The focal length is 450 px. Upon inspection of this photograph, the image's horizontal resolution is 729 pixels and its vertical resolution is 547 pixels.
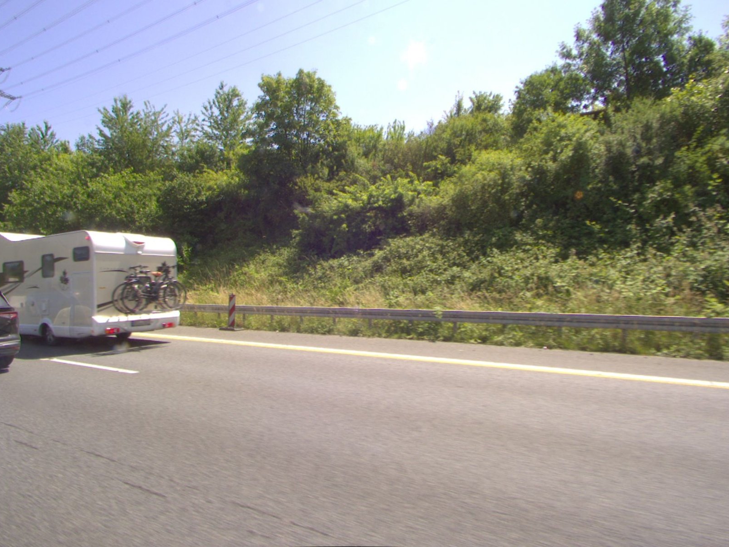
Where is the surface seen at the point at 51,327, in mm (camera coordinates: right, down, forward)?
(-7942, 1324, 10987)

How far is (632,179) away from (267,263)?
15019 millimetres

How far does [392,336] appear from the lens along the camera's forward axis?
12.9 metres

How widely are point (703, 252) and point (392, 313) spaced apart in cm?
872

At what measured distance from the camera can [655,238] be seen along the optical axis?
46.0 ft

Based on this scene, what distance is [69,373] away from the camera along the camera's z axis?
7396mm

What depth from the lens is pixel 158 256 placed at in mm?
11064

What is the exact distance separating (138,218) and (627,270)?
24588 millimetres

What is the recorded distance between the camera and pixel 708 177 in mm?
14143

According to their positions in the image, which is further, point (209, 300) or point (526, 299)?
point (209, 300)

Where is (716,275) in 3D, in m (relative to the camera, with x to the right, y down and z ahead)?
(8.98, 0.06, 11.84)

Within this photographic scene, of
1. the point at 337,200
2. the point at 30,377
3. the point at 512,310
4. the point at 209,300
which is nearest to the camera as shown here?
the point at 30,377

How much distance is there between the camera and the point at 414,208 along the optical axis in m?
19.6

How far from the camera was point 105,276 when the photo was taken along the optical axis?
9871 mm

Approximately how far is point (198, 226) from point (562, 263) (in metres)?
21.3

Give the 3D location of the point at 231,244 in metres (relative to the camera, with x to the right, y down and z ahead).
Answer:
(-8.00, -1.70, 26.65)

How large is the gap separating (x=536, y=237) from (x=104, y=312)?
13.6 m

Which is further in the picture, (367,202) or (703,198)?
(367,202)

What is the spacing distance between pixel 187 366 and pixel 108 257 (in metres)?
3.61

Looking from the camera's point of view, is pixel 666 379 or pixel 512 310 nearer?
pixel 666 379

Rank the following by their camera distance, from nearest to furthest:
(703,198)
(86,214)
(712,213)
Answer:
1. (712,213)
2. (703,198)
3. (86,214)

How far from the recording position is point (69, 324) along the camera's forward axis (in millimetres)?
10533

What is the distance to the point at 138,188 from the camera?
26483 millimetres
